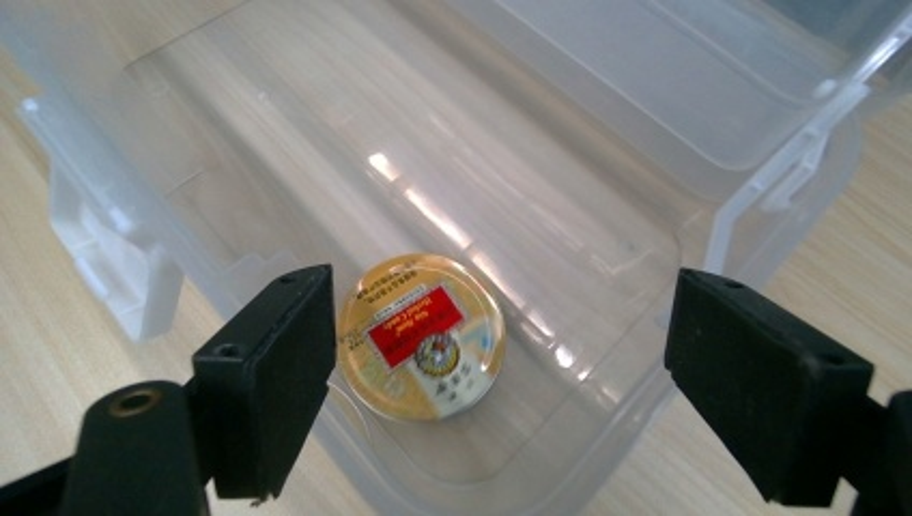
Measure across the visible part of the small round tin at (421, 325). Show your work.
Real size ≈ 7.0 cm
Opposite edges: (421, 254), (421, 420)
Apparent size = 420 - 254 = 166 px
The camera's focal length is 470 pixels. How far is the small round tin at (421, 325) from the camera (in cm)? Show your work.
Depth = focal length × real size / apparent size = 470 × 7.0 / 166 = 19.8 cm
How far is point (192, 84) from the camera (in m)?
0.274
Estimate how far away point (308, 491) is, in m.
0.193
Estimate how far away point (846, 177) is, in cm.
26.6
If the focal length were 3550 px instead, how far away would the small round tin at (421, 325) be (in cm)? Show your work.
Depth = focal length × real size / apparent size = 3550 × 7.0 / 166 = 149.7 cm
